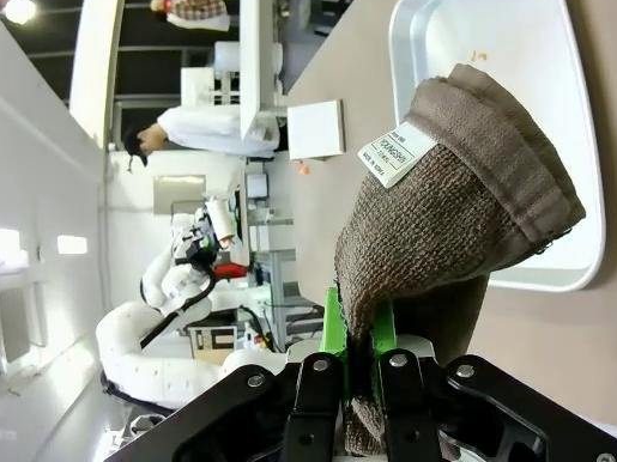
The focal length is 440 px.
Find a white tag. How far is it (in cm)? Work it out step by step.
Location: (392, 156)
Edges: (373, 172), (417, 128)
Apparent span = √((417 − 373)² + (172 − 128)²) = 62 px
Actual span ≈ 2.0 cm
Distance from the camera = focal length × actual span / apparent span = 440 × 2.0 / 62 = 14.2 cm
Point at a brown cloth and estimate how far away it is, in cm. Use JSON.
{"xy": [490, 198], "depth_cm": 11.9}
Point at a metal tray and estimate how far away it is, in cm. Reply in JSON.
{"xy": [484, 7], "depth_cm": 41.6}
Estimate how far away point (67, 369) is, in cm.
316.3
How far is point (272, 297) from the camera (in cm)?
233.8
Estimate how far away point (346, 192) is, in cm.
83.0
